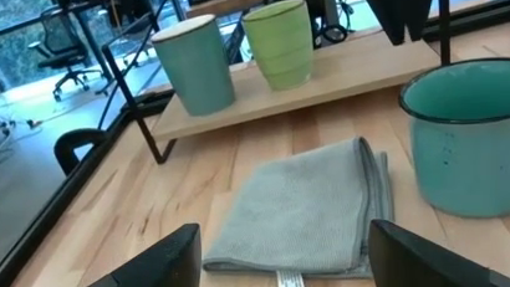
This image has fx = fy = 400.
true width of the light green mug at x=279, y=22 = 8.0 cm
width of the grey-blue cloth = 15.4 cm
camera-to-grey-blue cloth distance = 38.9 cm
